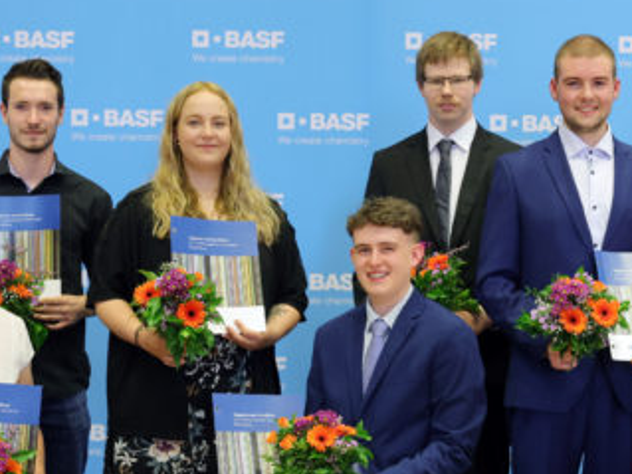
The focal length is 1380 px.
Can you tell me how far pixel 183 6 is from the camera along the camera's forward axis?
5783mm

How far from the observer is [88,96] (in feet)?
19.0

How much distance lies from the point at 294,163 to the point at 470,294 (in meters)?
1.58

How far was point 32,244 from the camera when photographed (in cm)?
439

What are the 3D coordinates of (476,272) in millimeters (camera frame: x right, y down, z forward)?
(516, 115, 4437)

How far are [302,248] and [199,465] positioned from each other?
5.86 ft

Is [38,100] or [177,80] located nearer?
[38,100]

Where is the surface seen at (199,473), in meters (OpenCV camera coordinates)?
(-0.35, 0.72, 4.16)

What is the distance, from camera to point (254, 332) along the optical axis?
4.09 m

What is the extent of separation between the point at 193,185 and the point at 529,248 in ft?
3.51

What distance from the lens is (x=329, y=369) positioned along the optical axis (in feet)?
13.1

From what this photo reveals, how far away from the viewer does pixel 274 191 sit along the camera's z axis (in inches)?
229

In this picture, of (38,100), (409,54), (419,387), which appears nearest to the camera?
(419,387)

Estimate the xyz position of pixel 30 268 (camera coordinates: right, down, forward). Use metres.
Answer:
(-0.90, 0.10, 4.38)

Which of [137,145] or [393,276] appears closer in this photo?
[393,276]

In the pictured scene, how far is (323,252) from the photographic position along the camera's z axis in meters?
5.80

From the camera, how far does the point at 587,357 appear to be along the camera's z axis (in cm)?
425

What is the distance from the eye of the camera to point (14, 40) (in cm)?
578

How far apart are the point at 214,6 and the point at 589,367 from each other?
2.41 metres

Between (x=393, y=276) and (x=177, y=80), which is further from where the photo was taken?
(x=177, y=80)

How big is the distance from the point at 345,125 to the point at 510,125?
682 mm

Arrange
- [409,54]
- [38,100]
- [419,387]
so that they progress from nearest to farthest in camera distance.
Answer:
[419,387] → [38,100] → [409,54]

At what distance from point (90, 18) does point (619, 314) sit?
274 centimetres
